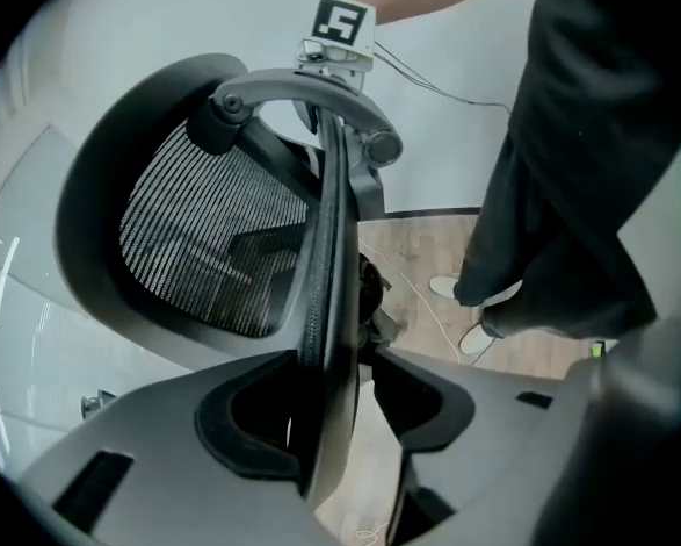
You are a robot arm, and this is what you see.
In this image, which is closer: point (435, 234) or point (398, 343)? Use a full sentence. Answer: Comparing how far point (435, 234) and point (398, 343) are from the camera, the nearer is point (398, 343).
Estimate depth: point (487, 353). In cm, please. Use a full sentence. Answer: The camera sees point (487, 353) at a depth of 74.4 cm.
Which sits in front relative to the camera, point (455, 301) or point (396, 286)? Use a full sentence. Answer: In the comparison between point (455, 301) and point (396, 286), the closer to the camera is point (455, 301).
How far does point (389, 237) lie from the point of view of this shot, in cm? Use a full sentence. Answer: The distance between the lens and point (389, 237) is 125.0 cm.
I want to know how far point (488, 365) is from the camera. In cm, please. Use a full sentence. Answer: The estimated depth of point (488, 365) from the camera is 71.9 cm.
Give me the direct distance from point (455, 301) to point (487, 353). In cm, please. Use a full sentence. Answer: Point (455, 301) and point (487, 353) are 34.9 cm apart.
